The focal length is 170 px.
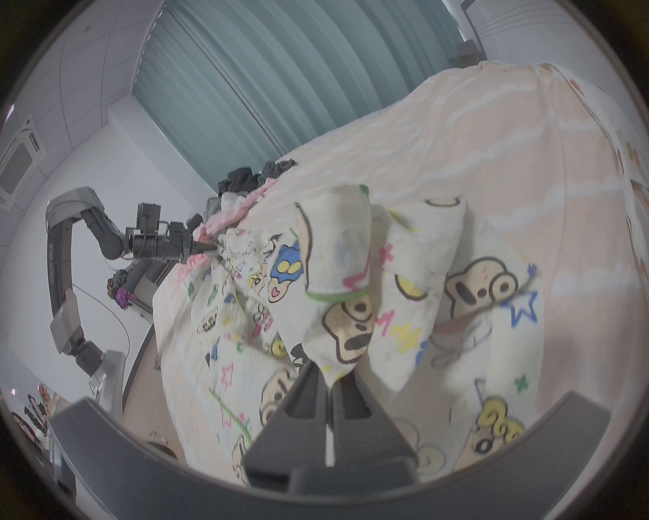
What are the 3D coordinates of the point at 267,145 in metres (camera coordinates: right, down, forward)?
(-0.573, -1.153, 1.522)

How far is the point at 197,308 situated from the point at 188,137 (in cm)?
266.9

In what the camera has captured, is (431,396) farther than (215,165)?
No

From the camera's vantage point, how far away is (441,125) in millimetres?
159

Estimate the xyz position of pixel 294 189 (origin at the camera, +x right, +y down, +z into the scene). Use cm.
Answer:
(-7.7, -18.4, 43.7)

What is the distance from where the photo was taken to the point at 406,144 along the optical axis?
0.222 m

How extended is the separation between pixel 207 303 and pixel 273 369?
0.240m

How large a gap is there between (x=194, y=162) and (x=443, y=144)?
303.1 centimetres

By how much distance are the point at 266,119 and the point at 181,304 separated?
5.498 feet

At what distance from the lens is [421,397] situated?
69 mm

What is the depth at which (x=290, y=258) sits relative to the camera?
0.160 metres

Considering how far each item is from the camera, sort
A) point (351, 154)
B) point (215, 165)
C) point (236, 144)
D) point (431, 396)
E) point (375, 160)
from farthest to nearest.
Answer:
point (215, 165) → point (236, 144) → point (351, 154) → point (375, 160) → point (431, 396)

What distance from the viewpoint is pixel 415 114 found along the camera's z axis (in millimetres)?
285

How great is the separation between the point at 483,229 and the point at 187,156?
3.154 metres

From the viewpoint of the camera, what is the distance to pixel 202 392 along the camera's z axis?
5.87 inches

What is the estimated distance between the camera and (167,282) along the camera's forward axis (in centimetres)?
74.8

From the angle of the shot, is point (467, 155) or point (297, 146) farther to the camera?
point (297, 146)

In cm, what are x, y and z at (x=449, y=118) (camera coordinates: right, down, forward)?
(15.3, -17.3, 14.9)

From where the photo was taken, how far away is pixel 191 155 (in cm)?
187.5

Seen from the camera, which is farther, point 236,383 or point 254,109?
point 254,109

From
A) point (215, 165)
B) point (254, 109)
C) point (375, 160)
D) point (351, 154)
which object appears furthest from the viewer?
point (215, 165)

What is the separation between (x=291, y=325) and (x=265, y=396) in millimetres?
51

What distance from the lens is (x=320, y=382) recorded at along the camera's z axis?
6.3 cm
